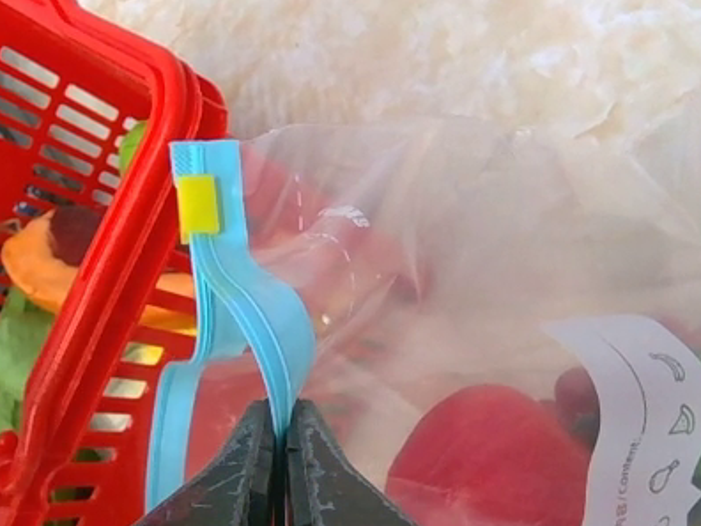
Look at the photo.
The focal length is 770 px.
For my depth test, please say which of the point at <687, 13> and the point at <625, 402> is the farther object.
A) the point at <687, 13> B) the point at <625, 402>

A)

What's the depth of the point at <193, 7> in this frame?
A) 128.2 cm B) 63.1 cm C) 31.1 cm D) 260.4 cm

B)

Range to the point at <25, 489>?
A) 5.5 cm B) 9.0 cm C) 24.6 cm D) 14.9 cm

C)

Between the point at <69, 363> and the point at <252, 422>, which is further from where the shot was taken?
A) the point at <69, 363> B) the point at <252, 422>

A)

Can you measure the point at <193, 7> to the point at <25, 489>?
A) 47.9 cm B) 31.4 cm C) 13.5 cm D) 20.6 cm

A)

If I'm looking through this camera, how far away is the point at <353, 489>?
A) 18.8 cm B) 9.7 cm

B)

